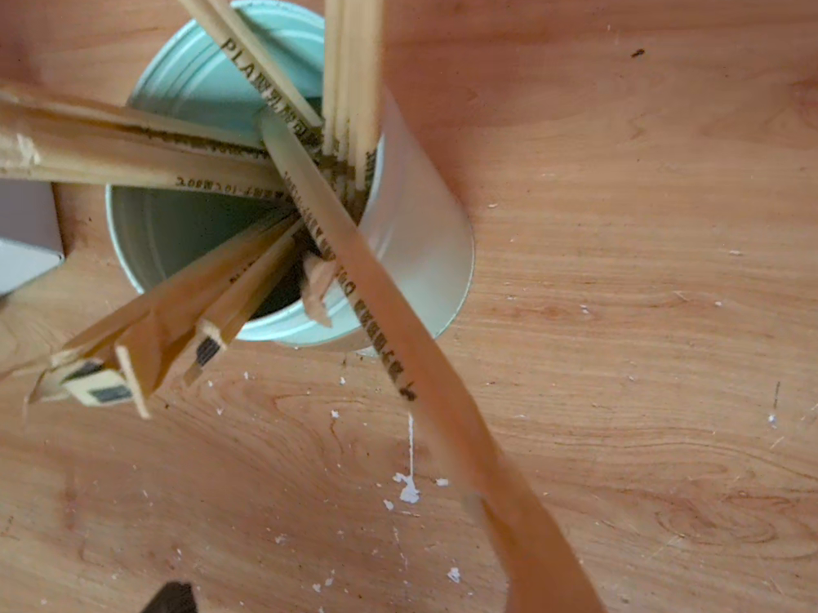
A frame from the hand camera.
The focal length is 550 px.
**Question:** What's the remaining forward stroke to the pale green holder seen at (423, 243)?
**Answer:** About 13.5 cm.

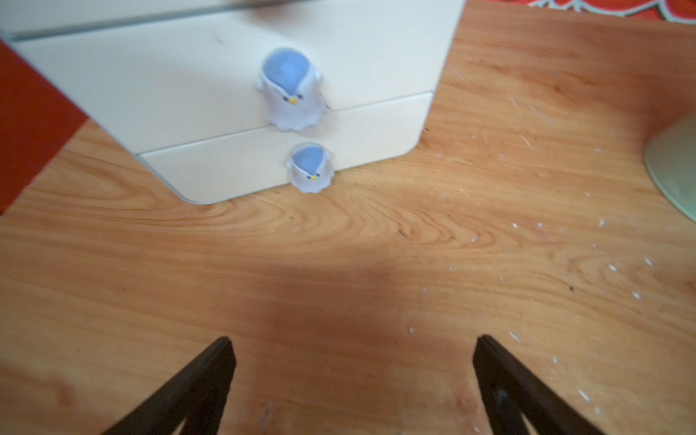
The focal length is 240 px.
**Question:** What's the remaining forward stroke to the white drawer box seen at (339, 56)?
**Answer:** About 6.8 cm.

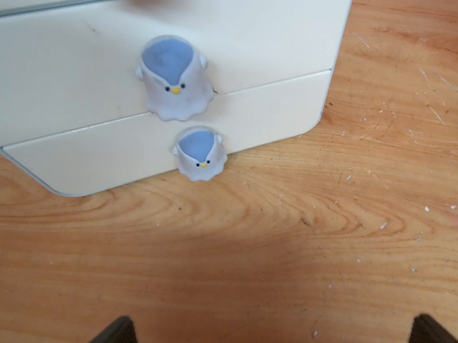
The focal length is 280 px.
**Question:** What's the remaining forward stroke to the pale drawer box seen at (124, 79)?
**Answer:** About 6.2 cm.

